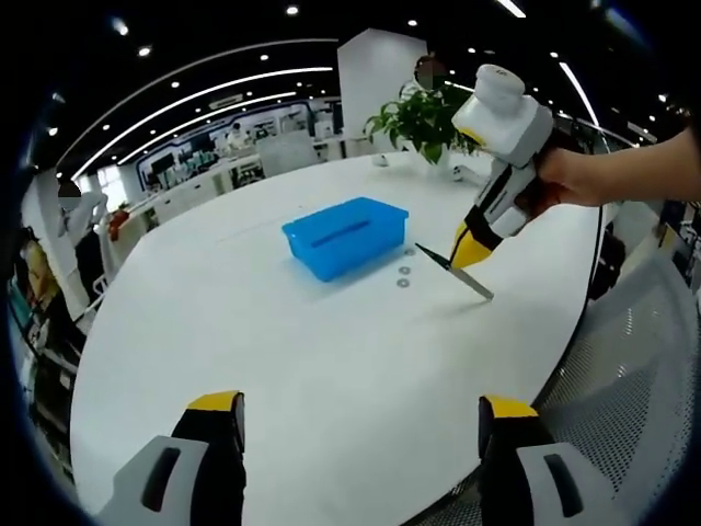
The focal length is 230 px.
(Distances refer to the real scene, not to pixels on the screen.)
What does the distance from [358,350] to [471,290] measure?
16.1 cm

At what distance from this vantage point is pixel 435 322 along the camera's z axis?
0.24 metres

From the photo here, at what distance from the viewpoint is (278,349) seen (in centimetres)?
22.8

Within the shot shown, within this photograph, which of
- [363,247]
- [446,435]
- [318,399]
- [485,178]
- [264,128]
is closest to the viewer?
[446,435]

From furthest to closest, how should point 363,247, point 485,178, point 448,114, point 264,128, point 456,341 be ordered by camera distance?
point 264,128, point 485,178, point 448,114, point 363,247, point 456,341

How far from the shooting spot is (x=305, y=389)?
192 millimetres

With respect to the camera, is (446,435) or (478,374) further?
(478,374)

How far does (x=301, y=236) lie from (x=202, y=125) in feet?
18.80

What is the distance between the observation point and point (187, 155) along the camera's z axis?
3388mm

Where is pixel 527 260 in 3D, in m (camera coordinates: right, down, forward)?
(0.272, -0.039, 0.312)

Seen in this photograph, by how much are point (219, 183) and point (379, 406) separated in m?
3.12

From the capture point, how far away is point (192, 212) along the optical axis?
2.425 ft

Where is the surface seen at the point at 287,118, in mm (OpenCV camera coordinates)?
(-1755, -3836, 4163)

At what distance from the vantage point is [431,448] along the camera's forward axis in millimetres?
141

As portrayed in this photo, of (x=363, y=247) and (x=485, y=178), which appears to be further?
(x=485, y=178)

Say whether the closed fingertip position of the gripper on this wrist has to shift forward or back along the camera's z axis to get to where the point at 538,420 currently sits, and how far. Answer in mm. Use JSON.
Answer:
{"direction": "back", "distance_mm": 53}

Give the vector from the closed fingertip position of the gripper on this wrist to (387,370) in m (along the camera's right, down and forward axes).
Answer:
(0.019, 0.022, 0.086)

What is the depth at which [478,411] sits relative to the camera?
15.9 centimetres

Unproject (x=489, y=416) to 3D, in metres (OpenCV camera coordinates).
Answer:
(0.056, 0.059, 0.079)

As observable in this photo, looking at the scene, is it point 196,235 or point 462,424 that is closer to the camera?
point 462,424

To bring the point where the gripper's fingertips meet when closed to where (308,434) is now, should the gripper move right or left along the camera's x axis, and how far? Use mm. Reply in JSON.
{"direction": "left", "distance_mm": 49}

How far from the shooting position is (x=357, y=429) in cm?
16.1

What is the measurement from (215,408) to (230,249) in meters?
0.42

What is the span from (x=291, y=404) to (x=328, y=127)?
3.54 meters

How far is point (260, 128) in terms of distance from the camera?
400.1cm

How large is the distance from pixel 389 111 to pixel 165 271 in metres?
0.80

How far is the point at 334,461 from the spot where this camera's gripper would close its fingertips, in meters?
0.09
